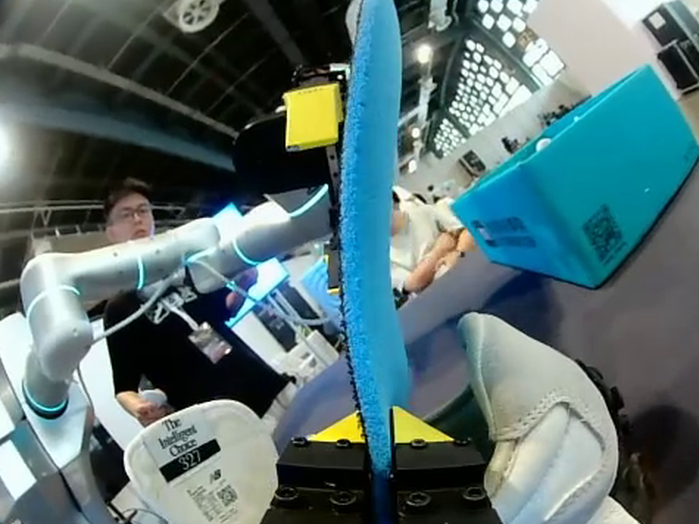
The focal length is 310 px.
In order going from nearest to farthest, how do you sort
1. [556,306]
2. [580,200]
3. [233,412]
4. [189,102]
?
[233,412], [580,200], [556,306], [189,102]

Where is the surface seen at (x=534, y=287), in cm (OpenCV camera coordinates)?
(23.3, 2.8, 34.0)

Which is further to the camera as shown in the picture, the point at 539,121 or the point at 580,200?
the point at 539,121

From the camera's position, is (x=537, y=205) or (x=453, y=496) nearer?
(x=453, y=496)

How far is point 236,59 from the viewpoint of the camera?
444.5 centimetres

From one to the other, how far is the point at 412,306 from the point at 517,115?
759.0cm

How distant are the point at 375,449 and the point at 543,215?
265 mm

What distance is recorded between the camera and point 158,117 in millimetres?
4361

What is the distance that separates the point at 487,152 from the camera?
6.841 m

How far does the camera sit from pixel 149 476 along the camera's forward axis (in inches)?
3.61

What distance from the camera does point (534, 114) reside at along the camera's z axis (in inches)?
228.73

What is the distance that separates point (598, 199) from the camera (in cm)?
21.7

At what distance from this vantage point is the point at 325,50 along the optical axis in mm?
5340

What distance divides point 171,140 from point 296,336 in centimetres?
438.6

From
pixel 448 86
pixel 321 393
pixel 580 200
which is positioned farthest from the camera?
pixel 448 86

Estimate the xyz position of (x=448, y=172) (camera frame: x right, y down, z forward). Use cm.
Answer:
(240.0, -227.2, 725.7)

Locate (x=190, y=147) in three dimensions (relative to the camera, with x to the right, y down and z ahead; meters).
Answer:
(-3.196, -2.327, 5.327)

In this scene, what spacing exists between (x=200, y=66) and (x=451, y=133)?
6.167 metres

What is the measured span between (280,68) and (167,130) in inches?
97.74

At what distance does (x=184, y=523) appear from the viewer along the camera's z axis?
0.091m

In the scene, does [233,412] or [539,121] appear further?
[539,121]

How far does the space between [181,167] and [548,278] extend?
6795mm

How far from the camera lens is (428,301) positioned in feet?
2.257
